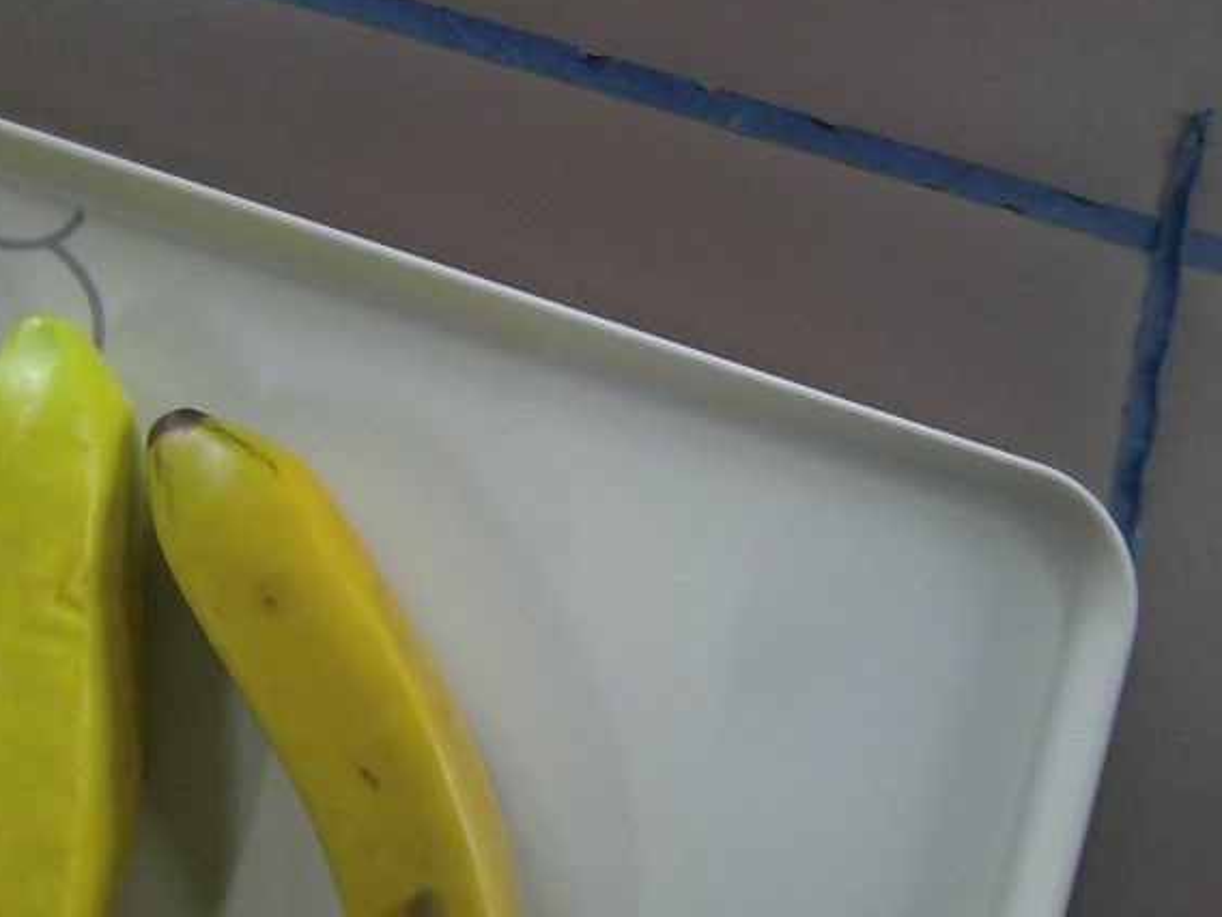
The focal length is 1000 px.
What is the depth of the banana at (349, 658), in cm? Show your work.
Physical span ≈ 3.3 cm
Endpoints: (252, 708), (411, 628)
Apparent span = √((411 - 252)² + (708 - 628)²) = 178 px
Distance from the camera = focal length · physical span / apparent span = 1000 · 3.3 / 178 = 18.5 cm
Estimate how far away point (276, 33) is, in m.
0.23
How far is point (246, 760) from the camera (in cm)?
21.6
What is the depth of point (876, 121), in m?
0.26
